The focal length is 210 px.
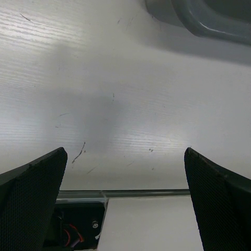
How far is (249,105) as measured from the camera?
0.397 metres

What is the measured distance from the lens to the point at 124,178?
1.207ft

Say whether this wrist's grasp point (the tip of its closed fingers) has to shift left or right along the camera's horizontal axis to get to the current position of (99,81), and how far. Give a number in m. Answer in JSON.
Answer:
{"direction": "left", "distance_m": 0.037}

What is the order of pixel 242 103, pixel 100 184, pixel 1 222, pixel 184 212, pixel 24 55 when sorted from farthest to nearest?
pixel 184 212
pixel 242 103
pixel 100 184
pixel 24 55
pixel 1 222

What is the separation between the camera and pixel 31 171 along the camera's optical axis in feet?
0.329

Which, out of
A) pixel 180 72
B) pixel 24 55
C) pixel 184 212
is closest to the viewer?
pixel 24 55

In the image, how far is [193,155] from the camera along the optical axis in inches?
4.90

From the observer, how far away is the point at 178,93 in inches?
13.48

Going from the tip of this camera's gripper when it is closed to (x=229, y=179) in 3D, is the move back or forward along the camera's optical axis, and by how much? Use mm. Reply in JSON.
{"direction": "back", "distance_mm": 64}

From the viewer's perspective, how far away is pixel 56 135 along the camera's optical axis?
0.306m

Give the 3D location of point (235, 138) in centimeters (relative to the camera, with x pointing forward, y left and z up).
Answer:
(41.6, -22.8, -2.7)

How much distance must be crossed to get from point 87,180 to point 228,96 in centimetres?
29.6

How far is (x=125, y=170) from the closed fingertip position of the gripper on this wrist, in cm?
22.1

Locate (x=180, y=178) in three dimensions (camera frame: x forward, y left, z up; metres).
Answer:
(0.408, -0.110, -0.107)

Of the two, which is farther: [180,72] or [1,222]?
[180,72]

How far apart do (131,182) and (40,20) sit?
287mm

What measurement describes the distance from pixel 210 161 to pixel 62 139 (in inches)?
9.72

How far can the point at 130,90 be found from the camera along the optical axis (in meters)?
0.315

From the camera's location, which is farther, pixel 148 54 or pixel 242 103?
pixel 242 103

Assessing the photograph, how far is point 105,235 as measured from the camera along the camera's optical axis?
395 millimetres

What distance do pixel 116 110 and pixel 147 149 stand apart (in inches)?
3.66

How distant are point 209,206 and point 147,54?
25.3cm

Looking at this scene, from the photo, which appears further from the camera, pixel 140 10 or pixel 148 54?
pixel 148 54

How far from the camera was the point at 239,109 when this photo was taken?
39.4 cm

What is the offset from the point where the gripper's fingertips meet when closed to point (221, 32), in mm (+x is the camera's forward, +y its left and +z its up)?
(17, -80, 95)

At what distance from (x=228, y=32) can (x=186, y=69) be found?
0.537 feet

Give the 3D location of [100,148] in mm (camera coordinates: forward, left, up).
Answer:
(334, 41, -37)
